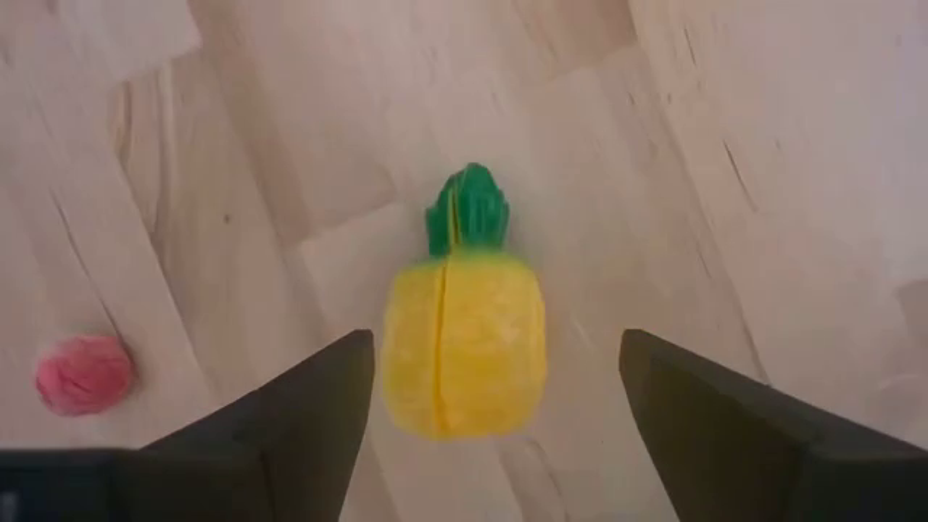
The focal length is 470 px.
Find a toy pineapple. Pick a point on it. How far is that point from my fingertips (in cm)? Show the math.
Where the fingertips would meet: at (505, 343), depth ~ 10.9 cm
Toy pineapple: at (466, 364), depth ~ 11.8 cm
Forward = object depth - fingertip depth = 11.8 - 10.9 = 0.9 cm
Right of the fingertips ~ -0.9 cm
Down from the fingertips ~ 0.7 cm
Distance = sqrt(forward**2 + right**2 + down**2) = sqrt(0.9**2 + (-0.9)**2 + 0.7**2) = 1.5 cm
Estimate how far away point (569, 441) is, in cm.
16.0
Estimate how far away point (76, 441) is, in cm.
17.9
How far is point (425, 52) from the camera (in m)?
0.160
